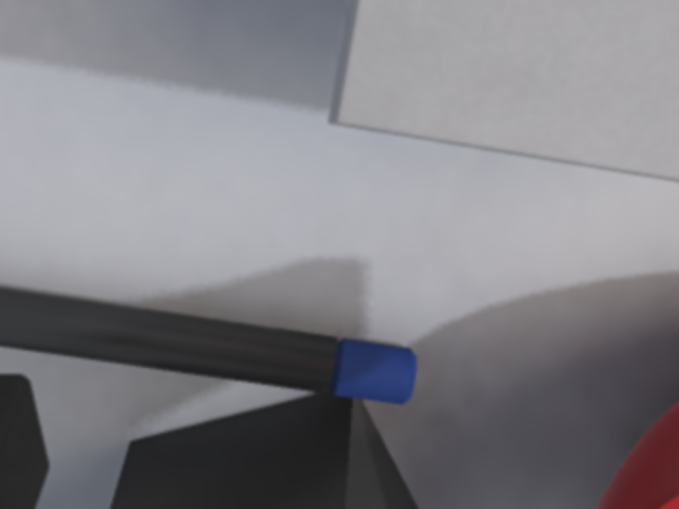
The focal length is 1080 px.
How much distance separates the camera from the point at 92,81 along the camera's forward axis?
0.136m

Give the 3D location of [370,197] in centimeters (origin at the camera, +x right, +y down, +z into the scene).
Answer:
(0.4, -0.8, 14.4)

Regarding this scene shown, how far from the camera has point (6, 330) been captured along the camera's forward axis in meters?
0.151

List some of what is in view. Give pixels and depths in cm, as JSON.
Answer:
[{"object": "pen", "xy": [109, 332], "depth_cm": 15.2}]

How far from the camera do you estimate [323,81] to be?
0.439ft

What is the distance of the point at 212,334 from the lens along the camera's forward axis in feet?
0.502

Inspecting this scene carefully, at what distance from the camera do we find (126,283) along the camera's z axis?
15.6 cm

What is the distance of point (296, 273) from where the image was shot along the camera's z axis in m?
0.153

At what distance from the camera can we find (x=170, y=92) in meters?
0.136

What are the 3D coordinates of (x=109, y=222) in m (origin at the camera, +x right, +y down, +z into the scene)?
(-0.031, -0.005, 0.149)

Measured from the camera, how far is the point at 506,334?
0.517ft
